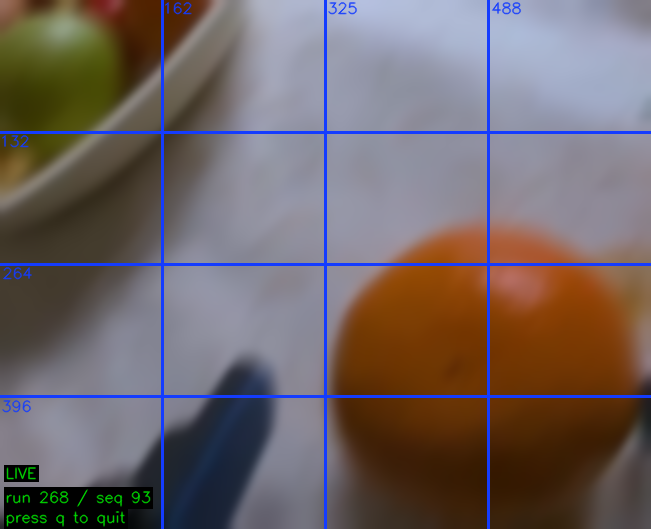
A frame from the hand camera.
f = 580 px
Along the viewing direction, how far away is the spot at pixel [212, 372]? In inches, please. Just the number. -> 6.0
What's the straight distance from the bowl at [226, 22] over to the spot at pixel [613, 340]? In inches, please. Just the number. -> 5.9
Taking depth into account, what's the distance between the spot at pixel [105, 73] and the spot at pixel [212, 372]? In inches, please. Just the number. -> 3.9
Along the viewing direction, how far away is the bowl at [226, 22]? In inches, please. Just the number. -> 6.9
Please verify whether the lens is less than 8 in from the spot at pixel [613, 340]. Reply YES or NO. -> YES
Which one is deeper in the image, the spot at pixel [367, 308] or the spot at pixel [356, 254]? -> spot at pixel [356, 254]
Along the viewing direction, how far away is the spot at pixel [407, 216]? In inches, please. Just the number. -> 6.1
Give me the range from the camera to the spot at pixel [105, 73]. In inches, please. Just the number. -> 6.7
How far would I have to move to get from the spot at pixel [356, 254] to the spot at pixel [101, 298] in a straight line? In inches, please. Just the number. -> 3.3
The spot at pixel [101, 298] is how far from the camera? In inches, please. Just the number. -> 6.9
